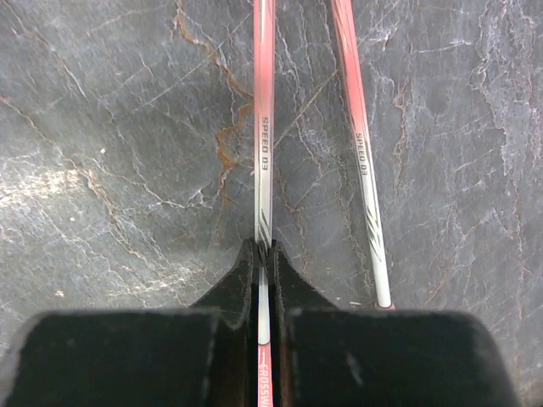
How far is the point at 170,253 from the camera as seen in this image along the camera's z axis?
14.3 centimetres

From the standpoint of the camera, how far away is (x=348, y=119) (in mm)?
145

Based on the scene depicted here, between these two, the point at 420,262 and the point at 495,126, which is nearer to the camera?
the point at 495,126

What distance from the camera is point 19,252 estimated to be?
12.3 centimetres

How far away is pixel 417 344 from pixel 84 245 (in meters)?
0.132

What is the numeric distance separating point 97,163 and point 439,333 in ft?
0.400

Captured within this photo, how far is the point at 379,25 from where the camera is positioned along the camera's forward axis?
0.134 m

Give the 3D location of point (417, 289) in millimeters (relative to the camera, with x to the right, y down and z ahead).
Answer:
(91, 53, 203)

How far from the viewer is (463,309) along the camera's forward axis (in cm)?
22.7

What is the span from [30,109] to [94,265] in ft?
0.205

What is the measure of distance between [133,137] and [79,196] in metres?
0.030

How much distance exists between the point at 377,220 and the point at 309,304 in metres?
0.103

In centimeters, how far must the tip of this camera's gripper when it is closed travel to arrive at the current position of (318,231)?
3.0

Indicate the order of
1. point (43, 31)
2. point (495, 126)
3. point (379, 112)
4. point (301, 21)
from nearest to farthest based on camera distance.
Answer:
point (43, 31), point (301, 21), point (379, 112), point (495, 126)

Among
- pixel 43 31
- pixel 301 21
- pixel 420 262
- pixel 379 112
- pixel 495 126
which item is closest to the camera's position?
pixel 43 31

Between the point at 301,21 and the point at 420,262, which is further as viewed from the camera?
the point at 420,262

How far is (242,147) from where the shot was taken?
13.5 centimetres

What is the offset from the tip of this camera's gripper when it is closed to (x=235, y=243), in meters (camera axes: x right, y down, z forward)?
(-0.014, -0.003, 0.002)

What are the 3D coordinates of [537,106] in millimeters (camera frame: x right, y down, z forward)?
(145, -53, 178)

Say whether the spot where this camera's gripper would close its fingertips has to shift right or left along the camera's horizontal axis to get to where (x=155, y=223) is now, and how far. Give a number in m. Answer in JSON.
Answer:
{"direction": "left", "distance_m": 0.045}

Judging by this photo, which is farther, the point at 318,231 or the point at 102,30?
the point at 318,231

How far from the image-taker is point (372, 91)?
0.144 m

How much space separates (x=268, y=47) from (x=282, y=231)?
0.259 ft

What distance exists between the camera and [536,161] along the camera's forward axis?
7.62 inches

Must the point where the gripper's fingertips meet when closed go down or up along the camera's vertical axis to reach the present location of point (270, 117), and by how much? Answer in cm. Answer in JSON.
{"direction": "up", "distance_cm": 5.5}

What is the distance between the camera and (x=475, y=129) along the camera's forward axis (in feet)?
0.557

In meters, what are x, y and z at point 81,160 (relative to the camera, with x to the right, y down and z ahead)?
(-0.068, -0.016, 0.118)
